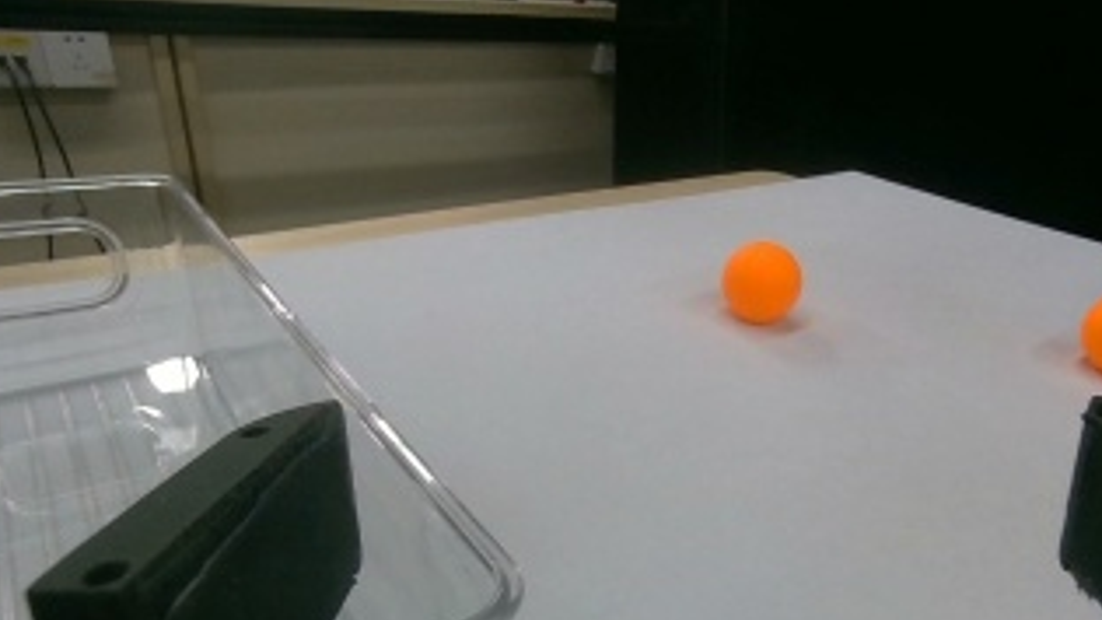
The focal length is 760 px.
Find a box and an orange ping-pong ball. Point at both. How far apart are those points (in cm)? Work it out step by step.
Box: at (85, 359), depth ≈ 28.2 cm
Orange ping-pong ball: at (764, 271), depth ≈ 36.8 cm
Difference in the image plane ≈ 27.2 cm
Depth difference = 36.8 − 28.2 = 8.6 cm
Distance = √(difference in the image plane² + depth difference²) = √(27.2² + 8.6²) = 28.5 cm
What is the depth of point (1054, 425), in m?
0.32
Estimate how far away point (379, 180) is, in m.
1.59
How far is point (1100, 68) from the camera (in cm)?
84.0
